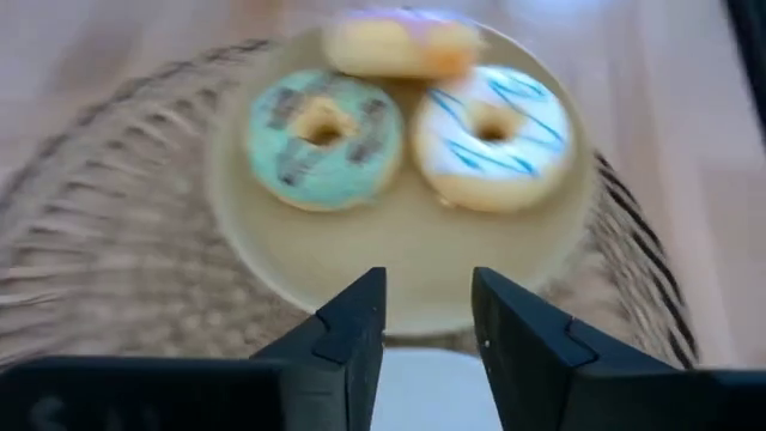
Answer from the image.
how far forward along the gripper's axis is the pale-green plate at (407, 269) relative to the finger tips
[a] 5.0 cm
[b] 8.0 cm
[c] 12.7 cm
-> [b] 8.0 cm
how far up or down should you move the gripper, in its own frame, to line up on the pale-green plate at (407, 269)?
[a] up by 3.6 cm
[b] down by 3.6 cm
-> [b] down by 3.6 cm
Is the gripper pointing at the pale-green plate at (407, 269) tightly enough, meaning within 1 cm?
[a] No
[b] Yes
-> [a] No
